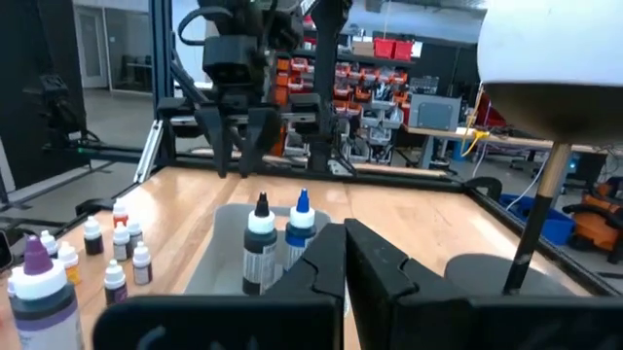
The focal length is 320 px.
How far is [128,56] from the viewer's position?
477.3cm

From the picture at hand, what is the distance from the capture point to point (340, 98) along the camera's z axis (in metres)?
2.25

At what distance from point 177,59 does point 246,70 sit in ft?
1.40

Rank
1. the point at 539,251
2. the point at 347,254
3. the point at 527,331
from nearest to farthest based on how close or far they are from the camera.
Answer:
1. the point at 527,331
2. the point at 347,254
3. the point at 539,251

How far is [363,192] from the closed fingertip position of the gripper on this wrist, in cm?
60.6

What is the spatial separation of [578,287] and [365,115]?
1945 mm

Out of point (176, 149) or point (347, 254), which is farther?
point (176, 149)

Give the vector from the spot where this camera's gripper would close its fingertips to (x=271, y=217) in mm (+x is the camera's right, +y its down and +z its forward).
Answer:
(-54, 24, 219)

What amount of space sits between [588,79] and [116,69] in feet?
19.08

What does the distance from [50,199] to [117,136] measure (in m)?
1.18

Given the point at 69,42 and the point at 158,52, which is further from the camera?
the point at 69,42

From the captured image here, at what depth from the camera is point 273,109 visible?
33.8 cm

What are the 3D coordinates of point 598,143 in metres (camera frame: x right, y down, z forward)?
(0.264, -0.031, 0.289)

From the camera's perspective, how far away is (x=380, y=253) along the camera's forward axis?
7.8cm

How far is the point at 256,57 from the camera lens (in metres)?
0.33

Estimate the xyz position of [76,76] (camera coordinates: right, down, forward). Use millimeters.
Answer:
(-1911, -812, 2526)

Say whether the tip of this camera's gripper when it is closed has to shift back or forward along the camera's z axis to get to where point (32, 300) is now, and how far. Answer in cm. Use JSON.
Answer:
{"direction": "forward", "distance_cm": 10.1}

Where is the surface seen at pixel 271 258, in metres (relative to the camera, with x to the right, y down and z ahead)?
(-0.044, 0.086, 0.335)

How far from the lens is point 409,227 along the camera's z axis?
56.3 cm

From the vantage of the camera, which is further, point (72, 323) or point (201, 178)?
point (201, 178)

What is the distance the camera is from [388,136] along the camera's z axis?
227.6cm

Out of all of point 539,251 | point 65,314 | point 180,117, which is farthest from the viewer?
point 539,251

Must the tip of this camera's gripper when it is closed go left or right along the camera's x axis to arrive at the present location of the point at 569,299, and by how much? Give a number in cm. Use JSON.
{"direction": "right", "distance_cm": 1.9}

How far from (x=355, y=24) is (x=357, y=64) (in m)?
2.74

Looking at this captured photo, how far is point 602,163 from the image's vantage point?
3211 mm

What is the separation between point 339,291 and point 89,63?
583.2 cm

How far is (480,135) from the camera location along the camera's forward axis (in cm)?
221.3
